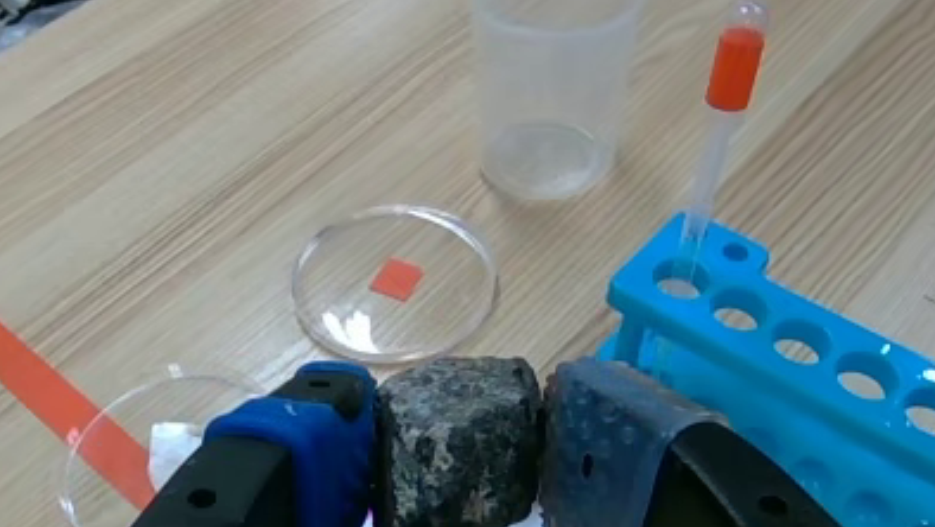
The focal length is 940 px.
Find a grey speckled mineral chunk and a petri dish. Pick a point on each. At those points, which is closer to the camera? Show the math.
Grey speckled mineral chunk: at (459, 418), depth ≈ 13.7 cm
Petri dish: at (397, 283), depth ≈ 42.5 cm
Depths: 13.7 < 42.5
Closer: grey speckled mineral chunk
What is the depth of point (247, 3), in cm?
56.7
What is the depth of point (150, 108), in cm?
51.3
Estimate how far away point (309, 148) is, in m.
0.484
